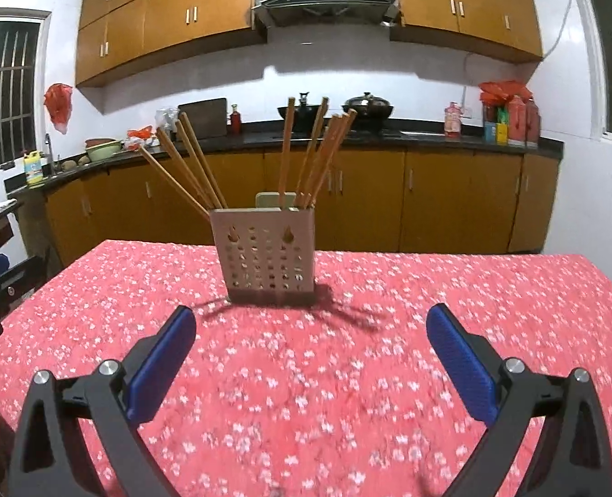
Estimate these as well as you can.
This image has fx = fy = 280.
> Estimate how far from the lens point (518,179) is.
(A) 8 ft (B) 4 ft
B
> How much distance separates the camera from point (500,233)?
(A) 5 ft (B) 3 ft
A
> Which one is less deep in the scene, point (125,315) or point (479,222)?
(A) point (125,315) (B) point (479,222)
A
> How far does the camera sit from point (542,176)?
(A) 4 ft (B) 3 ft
A
